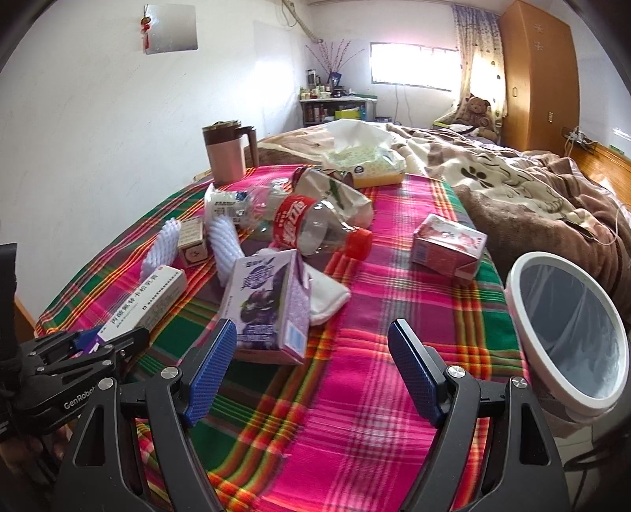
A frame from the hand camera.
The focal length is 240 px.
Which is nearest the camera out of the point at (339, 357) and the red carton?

the point at (339, 357)

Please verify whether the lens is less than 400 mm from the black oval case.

This image doesn't seem to have a black oval case in it.

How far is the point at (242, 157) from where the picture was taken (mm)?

around 475 mm

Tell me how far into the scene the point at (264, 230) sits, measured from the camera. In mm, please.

around 305 mm

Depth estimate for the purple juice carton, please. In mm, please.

around 141 mm

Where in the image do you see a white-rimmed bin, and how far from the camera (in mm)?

(517, 292), 179 mm

